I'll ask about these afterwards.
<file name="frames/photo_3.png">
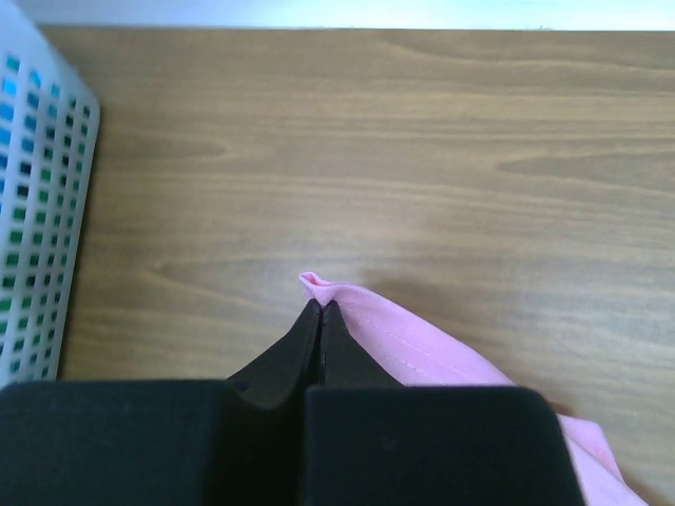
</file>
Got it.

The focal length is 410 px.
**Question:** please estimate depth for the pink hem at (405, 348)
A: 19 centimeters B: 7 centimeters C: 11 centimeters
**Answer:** A

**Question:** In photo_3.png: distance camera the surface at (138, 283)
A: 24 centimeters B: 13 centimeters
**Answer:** A

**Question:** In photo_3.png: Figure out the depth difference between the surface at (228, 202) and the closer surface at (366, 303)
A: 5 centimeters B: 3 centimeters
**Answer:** A

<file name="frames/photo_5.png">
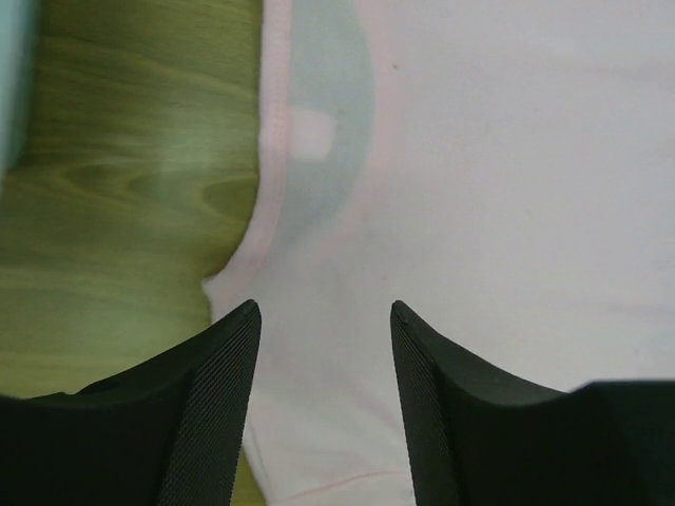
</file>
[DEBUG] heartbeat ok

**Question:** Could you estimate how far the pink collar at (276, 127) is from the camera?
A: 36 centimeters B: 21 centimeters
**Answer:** B

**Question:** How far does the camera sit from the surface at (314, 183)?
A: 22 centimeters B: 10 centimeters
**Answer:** A

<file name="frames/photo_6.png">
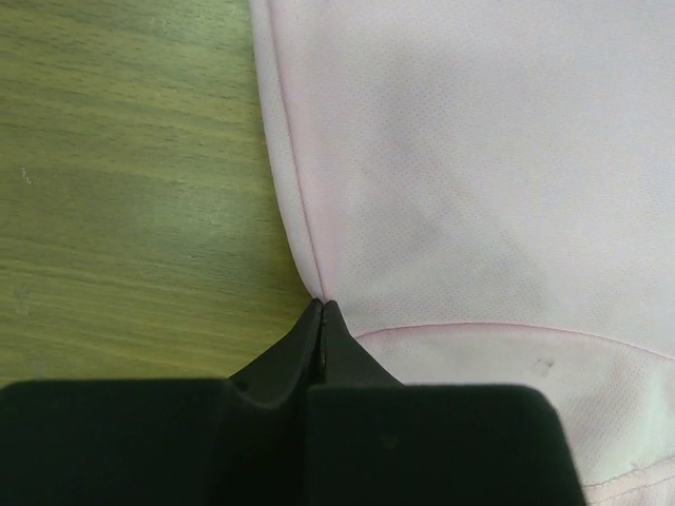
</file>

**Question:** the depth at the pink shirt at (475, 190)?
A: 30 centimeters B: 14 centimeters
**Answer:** B

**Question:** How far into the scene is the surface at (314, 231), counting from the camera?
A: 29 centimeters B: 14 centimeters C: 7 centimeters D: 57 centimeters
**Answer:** B

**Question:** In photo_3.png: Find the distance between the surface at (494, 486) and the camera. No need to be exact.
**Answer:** 3 centimeters

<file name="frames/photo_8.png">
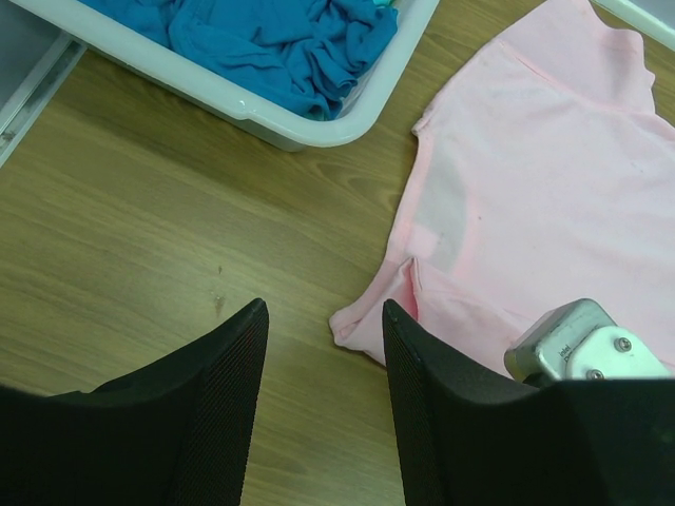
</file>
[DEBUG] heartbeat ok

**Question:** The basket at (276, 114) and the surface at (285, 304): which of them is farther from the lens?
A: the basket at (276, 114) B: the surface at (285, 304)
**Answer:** B

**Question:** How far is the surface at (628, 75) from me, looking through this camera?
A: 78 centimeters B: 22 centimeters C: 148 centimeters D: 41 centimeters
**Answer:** D

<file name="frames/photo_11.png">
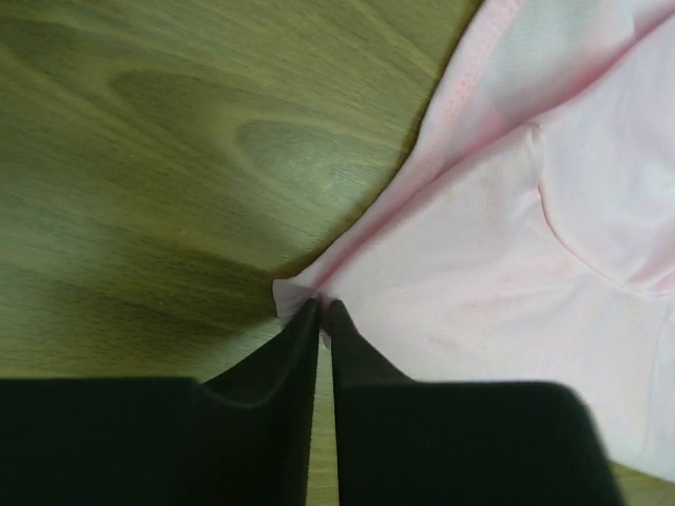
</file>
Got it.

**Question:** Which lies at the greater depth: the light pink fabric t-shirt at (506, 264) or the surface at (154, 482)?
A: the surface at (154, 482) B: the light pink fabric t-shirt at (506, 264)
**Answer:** B

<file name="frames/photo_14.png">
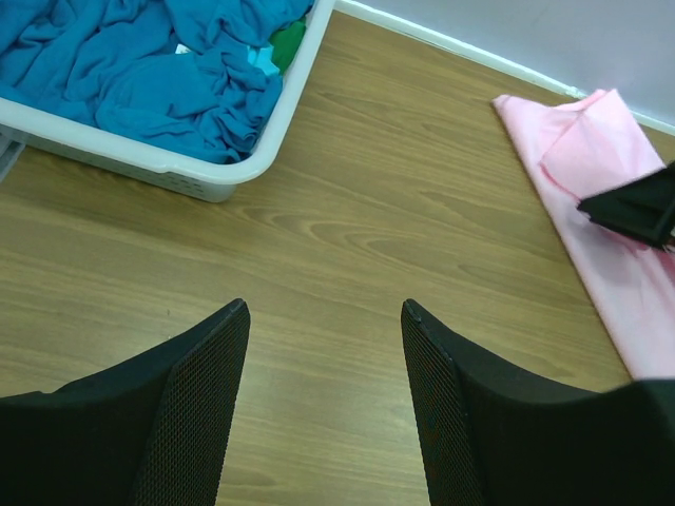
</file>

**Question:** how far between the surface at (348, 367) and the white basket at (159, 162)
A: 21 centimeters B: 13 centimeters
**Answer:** A

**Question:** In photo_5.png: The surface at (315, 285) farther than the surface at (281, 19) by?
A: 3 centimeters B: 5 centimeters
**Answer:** A

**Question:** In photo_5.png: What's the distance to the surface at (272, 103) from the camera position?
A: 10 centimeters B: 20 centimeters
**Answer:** B

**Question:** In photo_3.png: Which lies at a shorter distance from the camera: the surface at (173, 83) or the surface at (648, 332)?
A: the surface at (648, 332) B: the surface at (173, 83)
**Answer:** A

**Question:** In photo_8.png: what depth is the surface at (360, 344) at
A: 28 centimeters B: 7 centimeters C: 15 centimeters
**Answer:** A

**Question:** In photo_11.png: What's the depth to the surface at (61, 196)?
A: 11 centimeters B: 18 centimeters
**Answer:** A

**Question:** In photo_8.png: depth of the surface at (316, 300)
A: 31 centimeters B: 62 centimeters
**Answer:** A

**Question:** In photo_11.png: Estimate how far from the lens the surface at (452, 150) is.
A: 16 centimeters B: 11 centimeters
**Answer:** A

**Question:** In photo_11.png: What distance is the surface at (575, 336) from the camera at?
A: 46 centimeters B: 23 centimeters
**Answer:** B

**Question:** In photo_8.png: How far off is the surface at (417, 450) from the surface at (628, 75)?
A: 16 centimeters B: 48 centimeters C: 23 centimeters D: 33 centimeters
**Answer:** B

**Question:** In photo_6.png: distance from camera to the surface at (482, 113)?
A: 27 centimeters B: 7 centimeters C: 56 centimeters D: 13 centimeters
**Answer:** D

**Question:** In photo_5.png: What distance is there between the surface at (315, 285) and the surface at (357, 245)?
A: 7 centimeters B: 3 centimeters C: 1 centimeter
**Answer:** B

